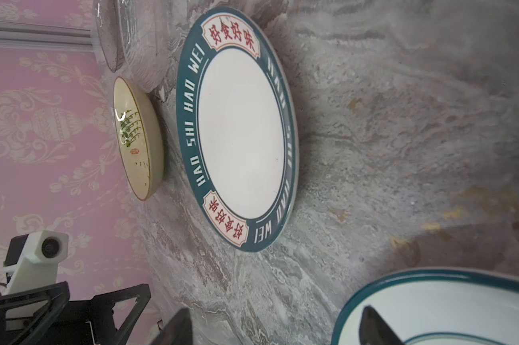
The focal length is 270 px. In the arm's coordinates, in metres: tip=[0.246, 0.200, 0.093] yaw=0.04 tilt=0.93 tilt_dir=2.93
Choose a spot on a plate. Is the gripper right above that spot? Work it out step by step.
Plate: pixel (238, 132)
Going straight down, the gripper lands at: (390, 244)
Gap right in the image ≈ -0.133 m
Gap up in the image ≈ 0.041 m
Image right, in the arm's axes = (cos(yaw), sin(yaw)) = (cos(0.04), sin(0.04)) = (0.999, 0.040)
Image up, in the arm's axes = (-sin(yaw), cos(yaw)) = (-0.040, 0.999)
Move = gap right * image right + gap up * image up = -0.133 * (0.999, 0.040) + 0.041 * (-0.040, 0.999) = (-0.135, 0.036) m
Target = tip + move = (0.246, 0.200) + (-0.135, 0.036) = (0.111, 0.236) m
Length of the move = sqrt((-0.135)^2 + 0.036^2) = 0.140 m
Lined up (within 0.02 m)? 0.140 >= 0.02, so no
